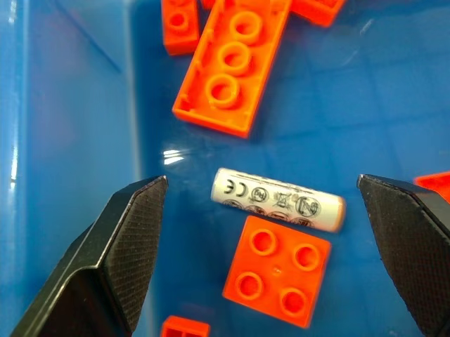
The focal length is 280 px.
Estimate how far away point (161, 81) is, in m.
0.124
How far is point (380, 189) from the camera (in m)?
0.087
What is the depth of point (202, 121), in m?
0.111
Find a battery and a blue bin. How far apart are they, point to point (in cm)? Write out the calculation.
Battery: pixel (290, 203), depth ≈ 10.7 cm
Blue bin: pixel (355, 103), depth ≈ 12.3 cm
Offset in the image plane ≈ 5.4 cm
Depth offset = 12.3 − 10.7 = 1.6 cm
Distance = √(offset in the image plane² + depth offset²) = √(5.4² + 1.6²) = 5.6 cm
